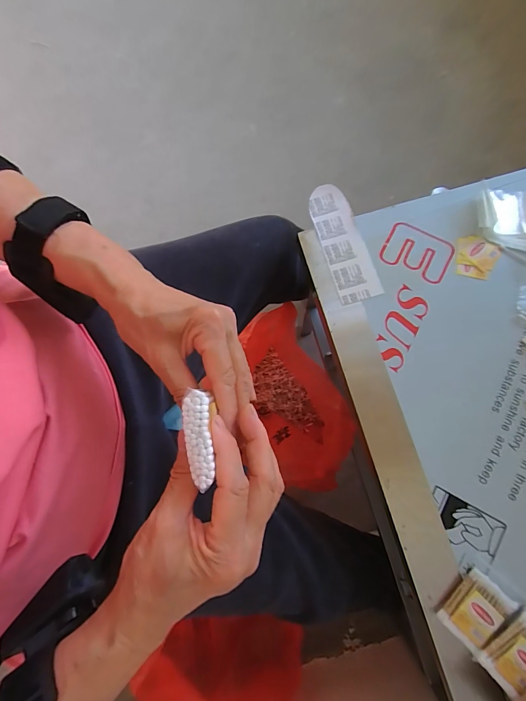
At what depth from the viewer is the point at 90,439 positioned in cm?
28.9

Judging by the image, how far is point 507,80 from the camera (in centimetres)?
107.5

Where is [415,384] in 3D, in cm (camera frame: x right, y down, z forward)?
(20.3, 4.6, 45.6)

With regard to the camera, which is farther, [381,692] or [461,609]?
[381,692]

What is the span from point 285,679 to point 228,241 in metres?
0.817

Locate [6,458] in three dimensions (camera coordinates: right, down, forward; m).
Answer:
(-0.163, 0.069, 0.218)

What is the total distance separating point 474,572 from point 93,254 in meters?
0.514

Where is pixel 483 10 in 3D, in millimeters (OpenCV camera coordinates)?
(752, -1158, 1166)

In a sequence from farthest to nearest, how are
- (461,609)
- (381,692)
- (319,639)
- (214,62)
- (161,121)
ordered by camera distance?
1. (214,62)
2. (161,121)
3. (319,639)
4. (381,692)
5. (461,609)

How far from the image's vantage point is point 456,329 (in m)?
0.464

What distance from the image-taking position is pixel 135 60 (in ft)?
4.279

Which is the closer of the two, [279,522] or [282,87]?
[279,522]

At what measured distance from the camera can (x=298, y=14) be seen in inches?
46.05

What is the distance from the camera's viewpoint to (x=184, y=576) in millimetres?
188

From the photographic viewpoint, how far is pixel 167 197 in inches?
40.76

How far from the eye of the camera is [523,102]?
3.451 ft

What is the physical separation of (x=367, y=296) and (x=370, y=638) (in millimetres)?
822

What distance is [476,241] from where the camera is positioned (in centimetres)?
48.3

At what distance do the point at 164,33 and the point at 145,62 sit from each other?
0.120m

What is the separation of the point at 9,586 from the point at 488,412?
0.521 meters

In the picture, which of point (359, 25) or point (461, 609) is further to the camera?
point (359, 25)

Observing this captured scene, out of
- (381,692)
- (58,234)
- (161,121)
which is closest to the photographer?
(58,234)

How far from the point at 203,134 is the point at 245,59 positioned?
16.81 inches
